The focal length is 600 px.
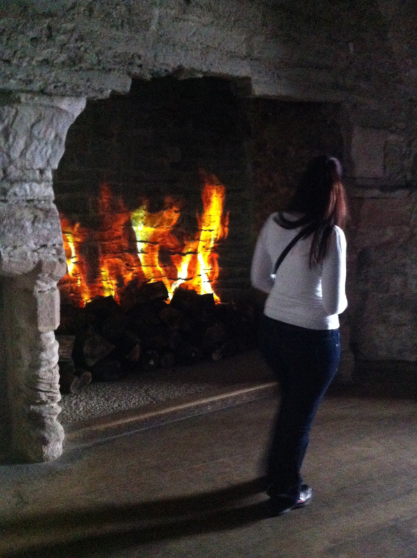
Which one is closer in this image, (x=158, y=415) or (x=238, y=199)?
(x=158, y=415)

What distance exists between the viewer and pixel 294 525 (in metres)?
2.68

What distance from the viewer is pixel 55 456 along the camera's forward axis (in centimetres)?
329

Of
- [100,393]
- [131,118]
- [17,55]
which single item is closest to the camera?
[17,55]

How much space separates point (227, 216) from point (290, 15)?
1.91m

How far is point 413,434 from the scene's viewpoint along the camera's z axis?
3.61 m

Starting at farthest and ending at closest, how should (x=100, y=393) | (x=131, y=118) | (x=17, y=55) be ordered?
1. (x=131, y=118)
2. (x=100, y=393)
3. (x=17, y=55)

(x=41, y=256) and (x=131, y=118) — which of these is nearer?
(x=41, y=256)

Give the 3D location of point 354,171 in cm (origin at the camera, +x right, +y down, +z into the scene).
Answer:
(102, -75, 419)

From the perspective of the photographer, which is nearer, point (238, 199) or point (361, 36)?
point (361, 36)

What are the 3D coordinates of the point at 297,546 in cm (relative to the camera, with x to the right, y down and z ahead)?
(38, 113, 253)

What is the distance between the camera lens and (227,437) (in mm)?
3582

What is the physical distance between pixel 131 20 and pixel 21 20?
0.58 meters

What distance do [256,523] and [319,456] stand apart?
2.47 feet

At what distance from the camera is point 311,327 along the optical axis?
254cm

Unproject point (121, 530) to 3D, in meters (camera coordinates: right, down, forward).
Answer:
(-0.38, 1.12, 2.65)

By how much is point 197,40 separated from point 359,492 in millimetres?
2566

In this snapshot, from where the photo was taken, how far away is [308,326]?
2541mm

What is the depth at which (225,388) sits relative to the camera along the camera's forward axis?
4.10 meters

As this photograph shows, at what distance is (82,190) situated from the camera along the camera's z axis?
4.75 metres

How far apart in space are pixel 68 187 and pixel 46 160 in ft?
5.74

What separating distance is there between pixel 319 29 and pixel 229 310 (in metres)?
2.23

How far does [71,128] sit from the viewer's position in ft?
15.3
